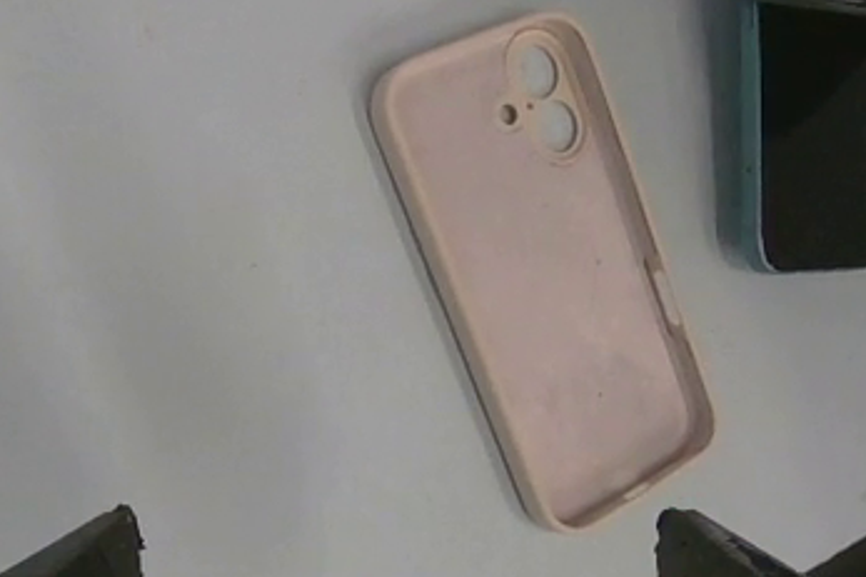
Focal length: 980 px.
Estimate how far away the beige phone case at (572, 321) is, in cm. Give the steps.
Actual span ≈ 15.4 cm
Endpoints: (463, 41), (639, 492)
Span in pixels = √((639 - 463)² + (492 - 41)²) = 484 px
Distance from the camera = focal length · actual span / span in pixels = 980 · 15.4 / 484 = 31.2 cm
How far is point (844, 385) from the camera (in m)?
0.37
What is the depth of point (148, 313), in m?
0.25
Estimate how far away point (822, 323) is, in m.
0.36
